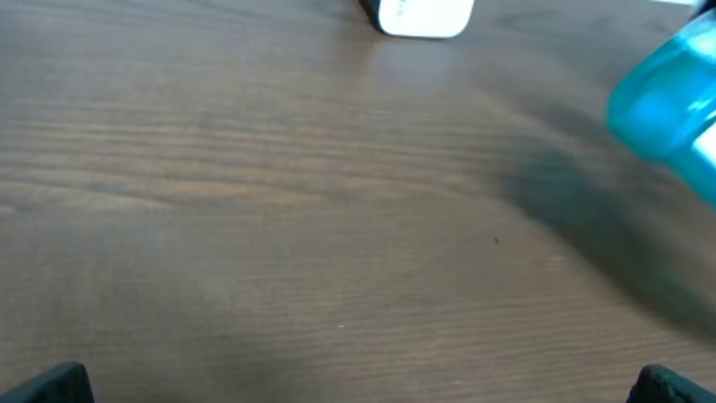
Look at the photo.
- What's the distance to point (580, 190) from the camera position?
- 0.387 m
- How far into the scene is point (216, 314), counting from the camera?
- 0.256 m
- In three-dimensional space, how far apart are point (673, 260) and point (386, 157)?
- 0.194 m
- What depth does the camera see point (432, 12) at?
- 0.482 m
